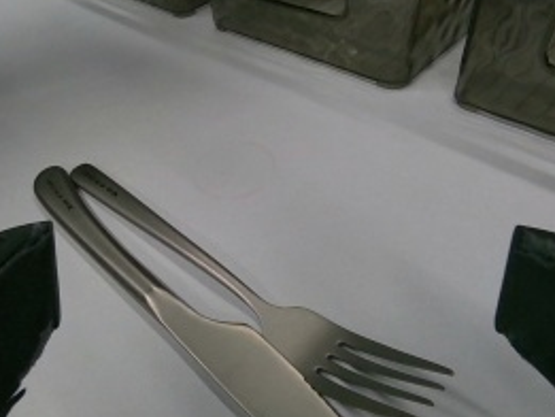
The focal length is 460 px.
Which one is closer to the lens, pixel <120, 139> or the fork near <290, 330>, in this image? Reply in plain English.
In the comparison between pixel <120, 139> and the fork near <290, 330>, the closer to the camera is the fork near <290, 330>.
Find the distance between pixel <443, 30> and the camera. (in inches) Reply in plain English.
Along the camera's viewing axis, pixel <443, 30> is 10.1 in out.
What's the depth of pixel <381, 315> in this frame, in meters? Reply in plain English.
From the viewpoint of this photo, pixel <381, 315> is 0.162 m away.
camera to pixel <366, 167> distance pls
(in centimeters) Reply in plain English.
Looking through the camera, pixel <366, 167> is about 21.2 cm away.
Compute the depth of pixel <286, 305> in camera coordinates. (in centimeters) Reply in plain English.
Measured from the camera, pixel <286, 305> is 16.8 cm away.
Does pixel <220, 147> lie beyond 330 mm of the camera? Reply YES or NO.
NO
